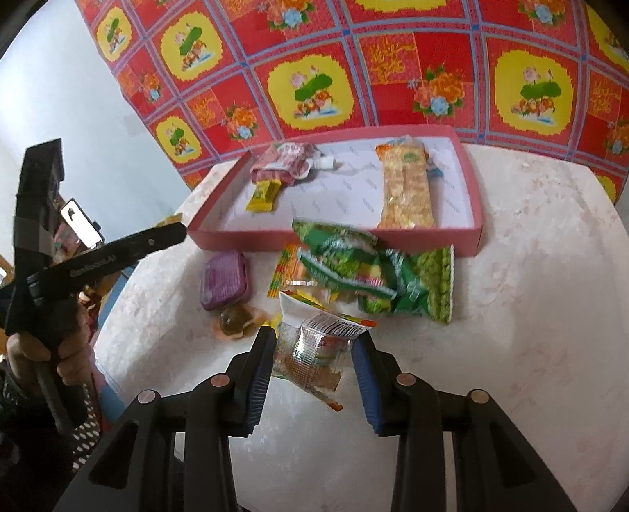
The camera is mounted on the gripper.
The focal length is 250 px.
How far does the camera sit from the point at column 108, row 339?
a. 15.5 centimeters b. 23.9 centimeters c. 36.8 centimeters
b
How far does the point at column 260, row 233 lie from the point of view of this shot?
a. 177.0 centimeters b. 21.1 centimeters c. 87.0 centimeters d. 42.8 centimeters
b
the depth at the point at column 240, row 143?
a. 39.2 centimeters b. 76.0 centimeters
a
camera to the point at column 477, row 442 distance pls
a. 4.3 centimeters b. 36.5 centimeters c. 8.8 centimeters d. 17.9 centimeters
a
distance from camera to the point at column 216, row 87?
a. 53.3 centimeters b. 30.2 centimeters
b
